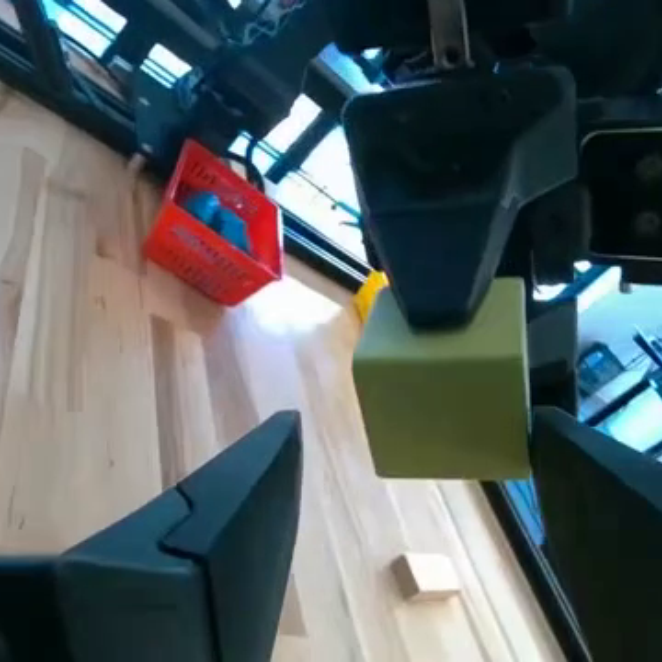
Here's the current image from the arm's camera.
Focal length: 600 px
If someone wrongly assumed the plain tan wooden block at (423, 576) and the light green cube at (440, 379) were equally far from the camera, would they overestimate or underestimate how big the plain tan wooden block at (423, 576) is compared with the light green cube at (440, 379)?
Underestimate
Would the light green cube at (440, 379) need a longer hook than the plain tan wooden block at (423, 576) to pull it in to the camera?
No
